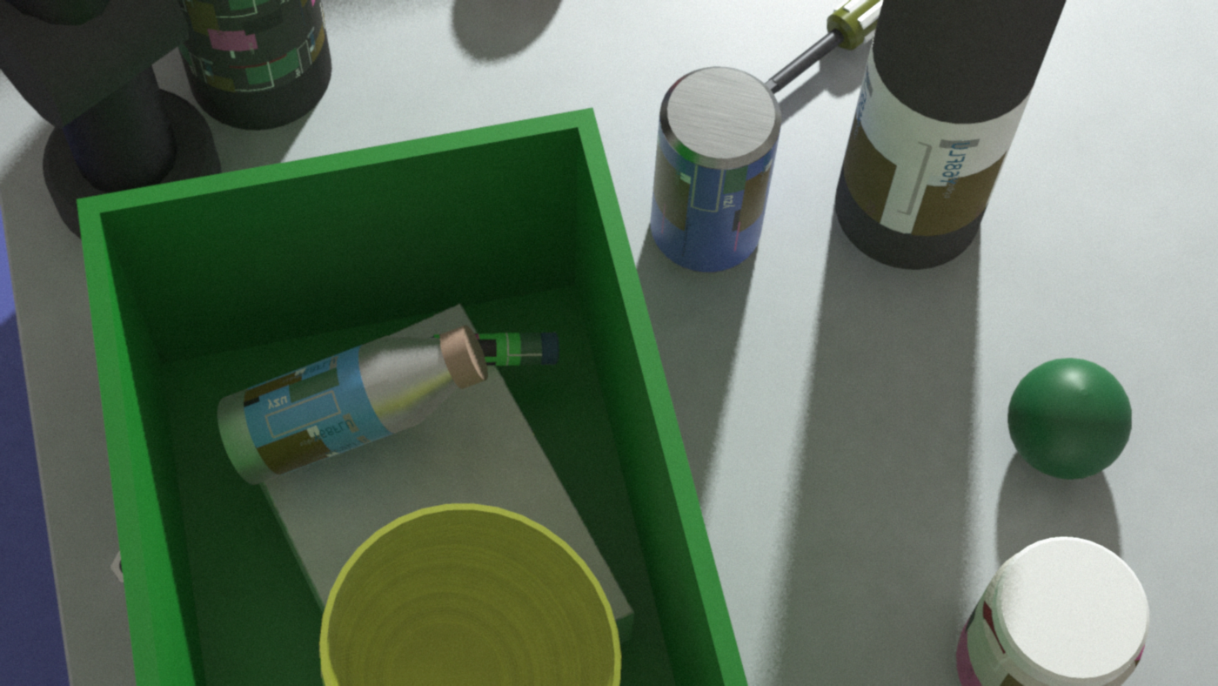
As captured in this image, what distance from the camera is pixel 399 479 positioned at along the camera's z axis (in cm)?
101.7

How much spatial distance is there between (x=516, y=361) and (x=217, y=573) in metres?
0.20

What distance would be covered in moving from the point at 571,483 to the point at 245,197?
24.3 centimetres

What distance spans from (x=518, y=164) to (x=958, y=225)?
269mm

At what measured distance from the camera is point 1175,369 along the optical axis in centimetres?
111.1

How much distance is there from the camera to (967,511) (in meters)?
1.07

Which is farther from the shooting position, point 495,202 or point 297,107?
point 297,107

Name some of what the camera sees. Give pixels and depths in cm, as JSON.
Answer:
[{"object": "ball", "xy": [1069, 418], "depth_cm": 102.6}, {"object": "jar", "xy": [1056, 620], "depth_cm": 93.8}]

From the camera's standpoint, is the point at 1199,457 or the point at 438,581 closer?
the point at 438,581

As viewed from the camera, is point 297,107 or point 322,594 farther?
point 297,107

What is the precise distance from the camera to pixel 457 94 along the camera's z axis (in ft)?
3.89

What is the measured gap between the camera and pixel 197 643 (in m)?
1.01

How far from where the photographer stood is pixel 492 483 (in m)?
1.02

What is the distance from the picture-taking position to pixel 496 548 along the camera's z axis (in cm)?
91.9

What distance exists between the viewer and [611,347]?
1.01m

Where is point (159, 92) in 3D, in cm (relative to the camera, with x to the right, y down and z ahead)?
(-24.9, -13.9, 106.9)

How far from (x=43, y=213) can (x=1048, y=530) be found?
1.997ft

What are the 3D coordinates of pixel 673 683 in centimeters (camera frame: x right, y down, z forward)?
(3.4, 17.9, 101.7)
